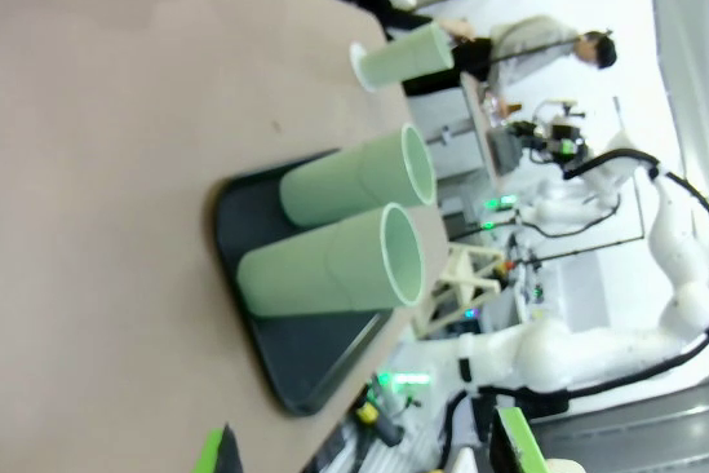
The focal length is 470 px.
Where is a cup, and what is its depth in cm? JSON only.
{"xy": [358, 264], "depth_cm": 36.7}
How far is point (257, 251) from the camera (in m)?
0.45
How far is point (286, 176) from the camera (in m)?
0.54
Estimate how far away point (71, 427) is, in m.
0.27
